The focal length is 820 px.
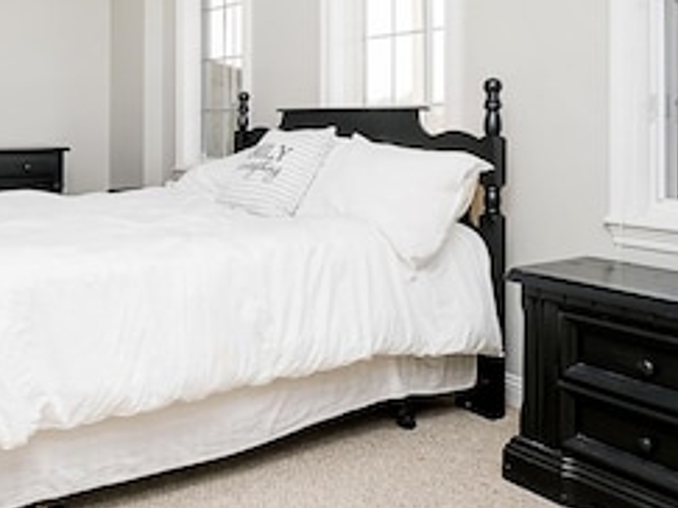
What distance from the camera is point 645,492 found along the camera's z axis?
2.42 metres

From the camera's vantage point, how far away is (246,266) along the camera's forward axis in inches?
94.8

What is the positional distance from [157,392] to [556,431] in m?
1.14

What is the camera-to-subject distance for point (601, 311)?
2.45m

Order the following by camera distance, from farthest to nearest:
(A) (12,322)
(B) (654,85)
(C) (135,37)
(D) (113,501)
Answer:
(C) (135,37)
(B) (654,85)
(D) (113,501)
(A) (12,322)

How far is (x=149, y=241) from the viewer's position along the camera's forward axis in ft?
7.72

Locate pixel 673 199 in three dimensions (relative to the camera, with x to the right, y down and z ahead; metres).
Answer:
(1.03, -0.20, 2.90)

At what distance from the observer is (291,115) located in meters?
4.05

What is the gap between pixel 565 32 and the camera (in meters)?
2.99

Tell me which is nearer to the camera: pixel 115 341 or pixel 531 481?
pixel 115 341

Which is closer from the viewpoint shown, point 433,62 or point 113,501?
point 113,501

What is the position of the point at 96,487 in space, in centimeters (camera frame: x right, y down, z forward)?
(-67, 63, 226)

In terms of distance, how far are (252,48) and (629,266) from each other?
7.83 ft

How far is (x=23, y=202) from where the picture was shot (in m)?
3.06

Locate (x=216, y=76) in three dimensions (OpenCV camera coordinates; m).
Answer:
(-0.76, -1.10, 4.95)

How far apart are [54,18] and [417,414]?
3799 millimetres

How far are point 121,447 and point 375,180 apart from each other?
1295 mm

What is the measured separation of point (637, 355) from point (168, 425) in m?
1.26

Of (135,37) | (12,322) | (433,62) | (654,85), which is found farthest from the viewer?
(135,37)

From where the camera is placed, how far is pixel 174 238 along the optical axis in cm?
241

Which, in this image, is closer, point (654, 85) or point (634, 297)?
point (634, 297)

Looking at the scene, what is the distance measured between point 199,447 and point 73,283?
67cm

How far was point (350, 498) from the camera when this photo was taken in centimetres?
247
